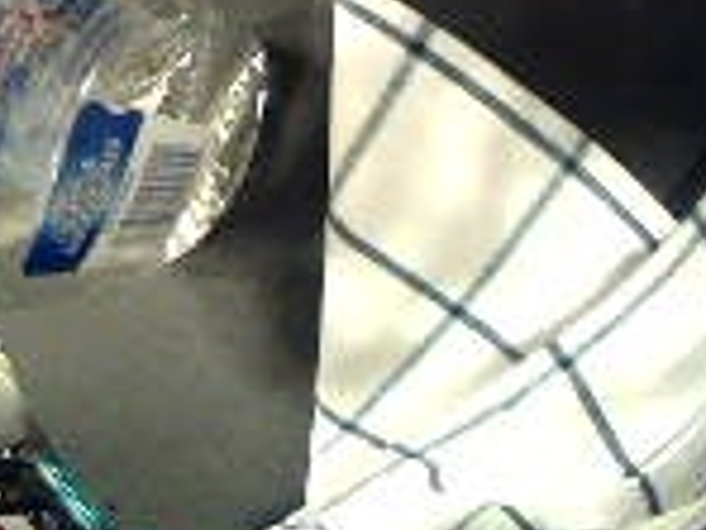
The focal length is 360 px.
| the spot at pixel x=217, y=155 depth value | 4.0 in |
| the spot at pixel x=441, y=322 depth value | 4.8 in |
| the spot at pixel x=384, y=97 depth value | 3.7 in |
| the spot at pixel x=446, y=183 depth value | 4.1 in |
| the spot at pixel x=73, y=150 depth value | 2.3 in |
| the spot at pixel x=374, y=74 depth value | 3.6 in |
